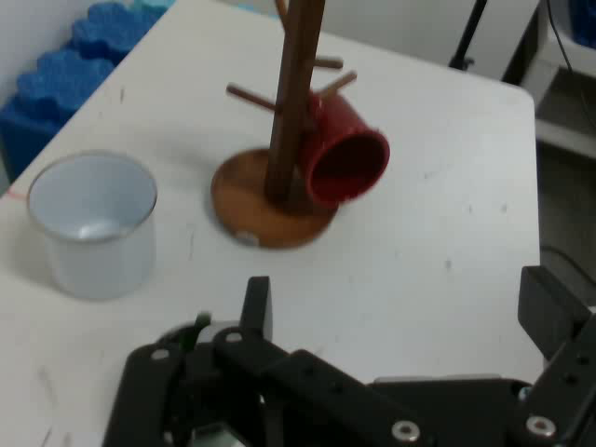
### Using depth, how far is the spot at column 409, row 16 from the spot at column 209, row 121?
Approximately 0.778 m.

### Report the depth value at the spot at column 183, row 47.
Approximately 0.858 m.

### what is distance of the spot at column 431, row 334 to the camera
Approximately 0.581 m.

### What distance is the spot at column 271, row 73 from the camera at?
Approximately 0.856 m.

